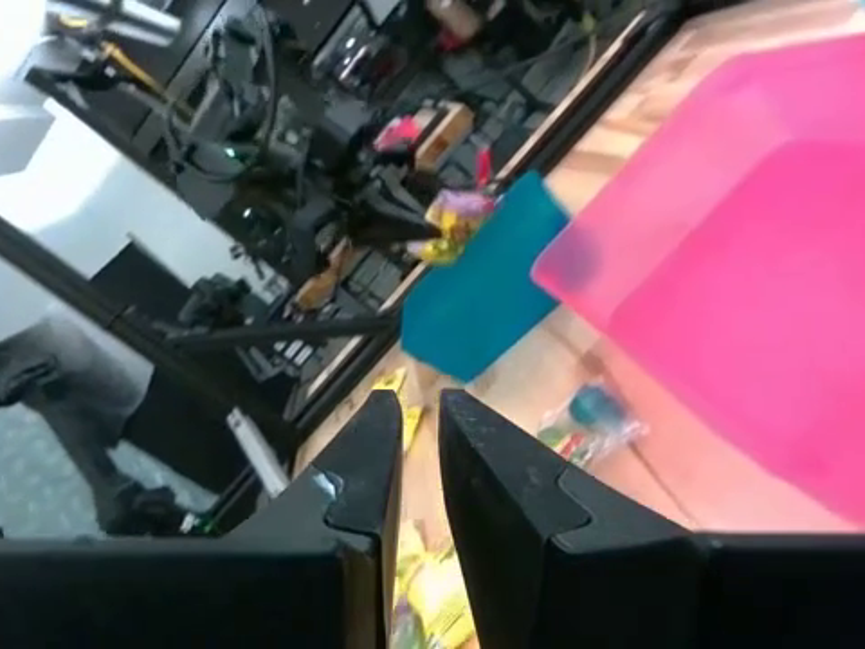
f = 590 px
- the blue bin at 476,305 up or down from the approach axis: down
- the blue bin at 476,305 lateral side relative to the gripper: right
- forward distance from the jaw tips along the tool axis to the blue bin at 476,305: 37.1 cm
